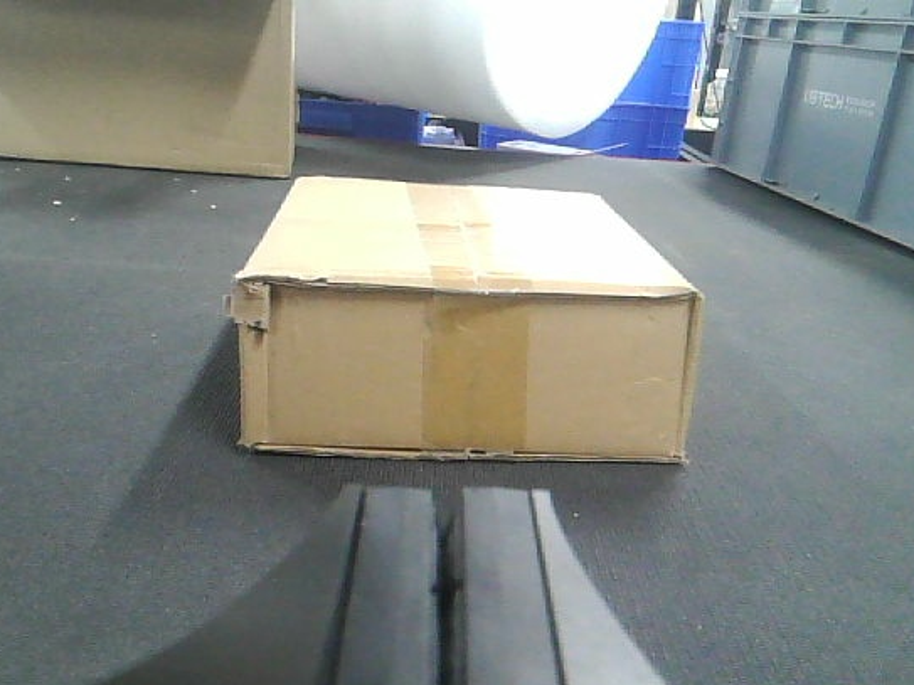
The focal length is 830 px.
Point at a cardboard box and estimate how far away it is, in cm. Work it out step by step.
Location: (467, 322)
Edges: (230, 311), (700, 330)
Apparent span = √((700 - 230)² + (330 - 311)²) = 470 px
Physical span ≈ 22.5 cm
Depth = focal length × physical span / apparent span = 830 × 22.5 / 470 = 39.7 cm
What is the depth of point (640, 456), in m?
0.432
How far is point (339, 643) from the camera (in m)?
0.079
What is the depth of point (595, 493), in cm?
40.2
